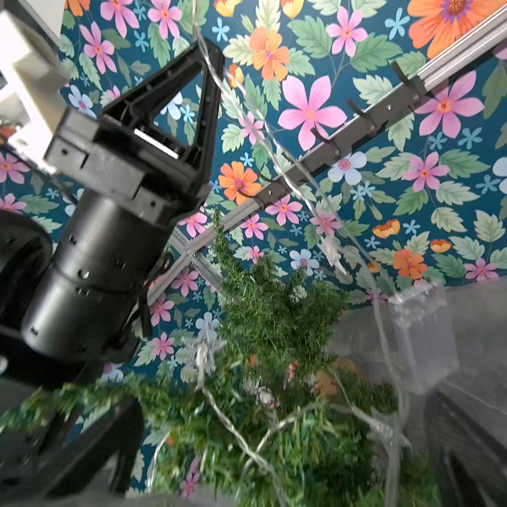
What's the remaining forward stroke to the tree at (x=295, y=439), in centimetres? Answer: 5.4 cm
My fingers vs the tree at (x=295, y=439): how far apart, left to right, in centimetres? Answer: 1.3 cm to the right
